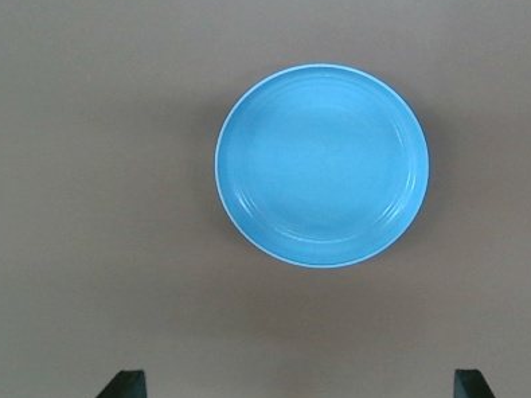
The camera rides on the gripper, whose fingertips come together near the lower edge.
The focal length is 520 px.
[request] For the blue plate at pixel (323, 159), give the up-or-down offset from the gripper's boresight in the wrist image. Report lengths in millimeters.
[reply] 57 up
[request] Looking down the gripper's axis, how far ahead of the tips is the blue plate at pixel (323, 159)? Report lengths in millimeters.
[reply] 340
